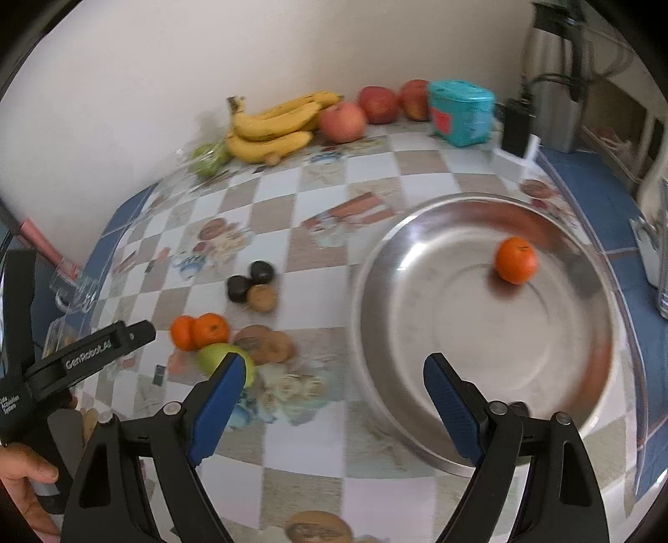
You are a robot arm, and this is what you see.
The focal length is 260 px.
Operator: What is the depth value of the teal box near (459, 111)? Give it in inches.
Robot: 9.6 inches
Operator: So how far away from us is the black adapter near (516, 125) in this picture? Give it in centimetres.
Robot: 19.1 centimetres
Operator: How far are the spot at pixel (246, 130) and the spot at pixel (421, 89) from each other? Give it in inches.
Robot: 11.8 inches
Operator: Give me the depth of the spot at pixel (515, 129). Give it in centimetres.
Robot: 19.5 centimetres
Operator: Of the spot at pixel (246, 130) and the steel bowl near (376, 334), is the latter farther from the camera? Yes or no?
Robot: no
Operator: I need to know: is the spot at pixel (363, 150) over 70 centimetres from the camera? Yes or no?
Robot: no
